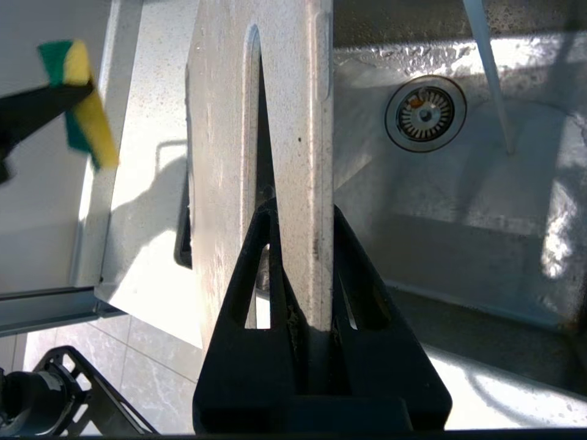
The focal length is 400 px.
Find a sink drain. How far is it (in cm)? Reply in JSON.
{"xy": [427, 107], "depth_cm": 58.8}
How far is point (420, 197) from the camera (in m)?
0.58
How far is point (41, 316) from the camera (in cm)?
65.1
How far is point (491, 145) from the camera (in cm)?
54.0
